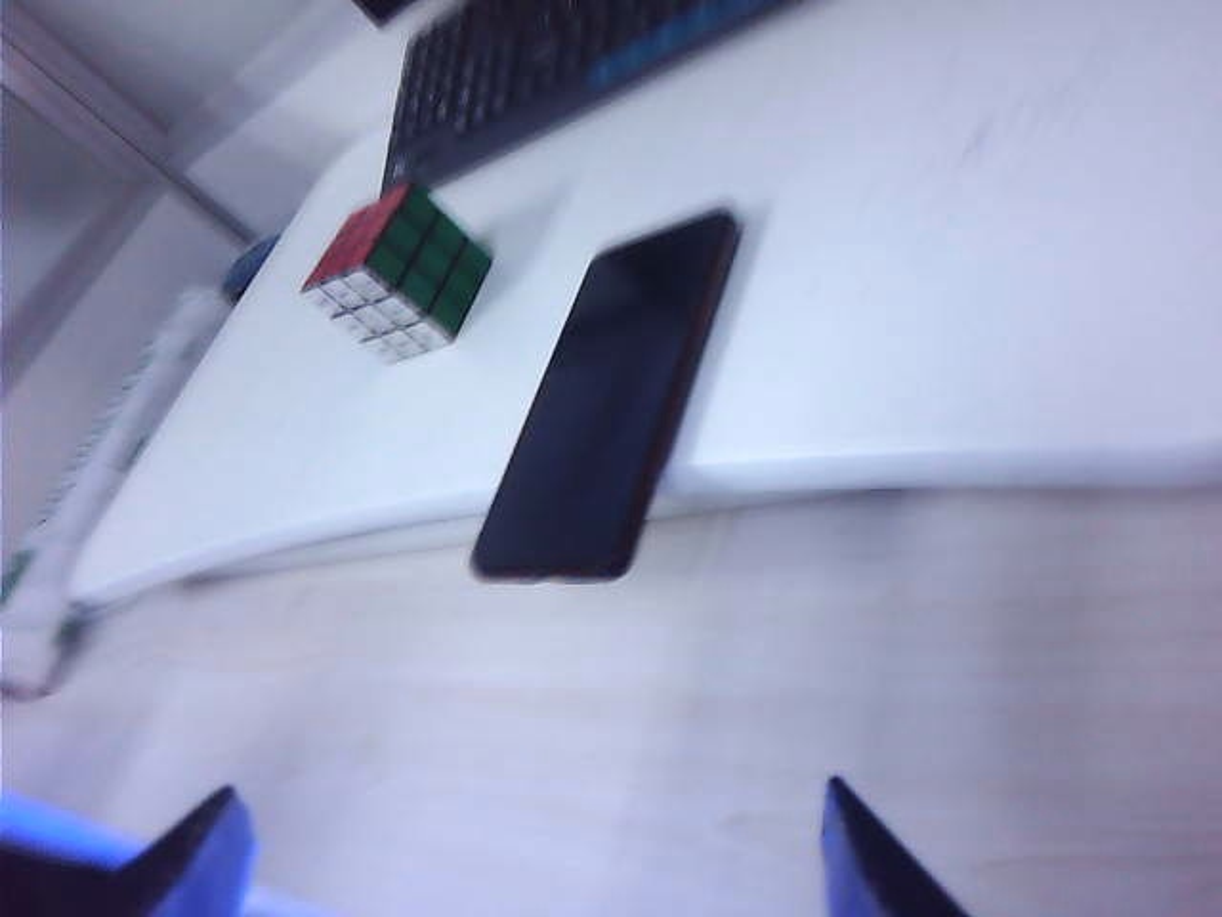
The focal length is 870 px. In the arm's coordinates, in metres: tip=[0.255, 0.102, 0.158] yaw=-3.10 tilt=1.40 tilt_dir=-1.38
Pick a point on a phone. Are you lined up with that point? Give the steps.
Phone: pixel (613, 392)
Going straight down, the gripper lands: below the picture
Error right in the picture ≈ -0.064 m
Error up in the picture ≈ 0.191 m
Picture right, in the arm's axes = (cos(yaw), sin(yaw)) = (cos(-3.10), sin(-3.10)) = (-0.999, -0.042)
Picture up, in the arm's axes = (-sin(yaw), cos(yaw)) = (0.042, -0.999)
Move = error right × picture right + error up × picture up = -0.064 × (-0.999, -0.042) + 0.191 × (0.042, -0.999) = (0.072, -0.188) m
Target = tip + move = (0.255, 0.102) + (0.072, -0.188) = (0.327, -0.086) m
Length of the move = √(0.072² + (-0.188)²) = 0.201 m
Lined up (within 0.02 m)? 0.201 ≥ 0.02, so no
